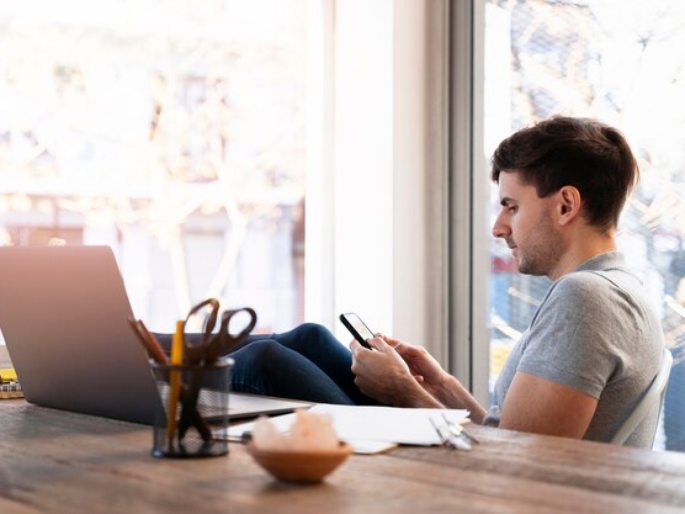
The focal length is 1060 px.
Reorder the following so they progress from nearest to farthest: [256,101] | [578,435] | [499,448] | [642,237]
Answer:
[499,448] → [578,435] → [642,237] → [256,101]

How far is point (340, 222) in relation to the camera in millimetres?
4121

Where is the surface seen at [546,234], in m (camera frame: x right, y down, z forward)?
(0.42, -0.05, 2.17)

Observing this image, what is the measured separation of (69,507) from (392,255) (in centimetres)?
290

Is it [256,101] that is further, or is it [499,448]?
[256,101]

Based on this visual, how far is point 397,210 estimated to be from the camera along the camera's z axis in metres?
3.87

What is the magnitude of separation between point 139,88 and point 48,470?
9.34 feet

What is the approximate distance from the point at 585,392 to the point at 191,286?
2.45 meters

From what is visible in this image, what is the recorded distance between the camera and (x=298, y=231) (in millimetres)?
4240

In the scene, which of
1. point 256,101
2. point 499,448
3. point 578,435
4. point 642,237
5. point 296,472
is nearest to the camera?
point 296,472

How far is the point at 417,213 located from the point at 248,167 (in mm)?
689

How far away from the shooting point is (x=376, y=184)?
3.95m

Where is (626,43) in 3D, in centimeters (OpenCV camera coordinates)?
(95, -71, 353)

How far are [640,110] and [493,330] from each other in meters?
0.96

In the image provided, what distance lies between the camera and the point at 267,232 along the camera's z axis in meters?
4.17

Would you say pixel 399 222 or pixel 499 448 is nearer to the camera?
pixel 499 448

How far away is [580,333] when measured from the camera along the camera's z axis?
5.93ft

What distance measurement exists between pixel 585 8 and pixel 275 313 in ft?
5.33

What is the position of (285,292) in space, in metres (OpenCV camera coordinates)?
(-0.23, 0.14, 4.19)

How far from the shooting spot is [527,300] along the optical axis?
12.5 ft

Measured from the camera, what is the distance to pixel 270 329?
418 centimetres

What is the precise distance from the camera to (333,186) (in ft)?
13.8

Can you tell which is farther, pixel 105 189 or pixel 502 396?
pixel 105 189
